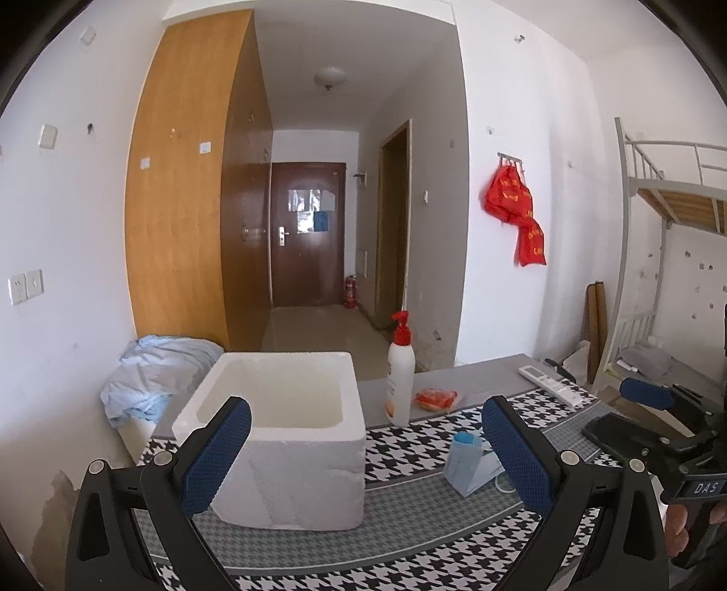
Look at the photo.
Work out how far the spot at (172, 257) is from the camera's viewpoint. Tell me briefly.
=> The estimated depth of the spot at (172, 257) from the camera is 1.142 metres.
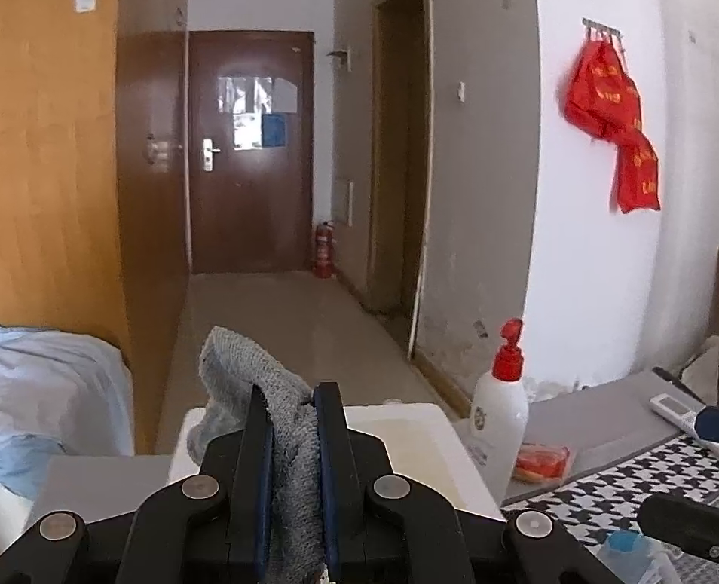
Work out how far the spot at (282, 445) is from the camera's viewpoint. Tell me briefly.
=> The estimated depth of the spot at (282, 445) from the camera is 0.101 metres.
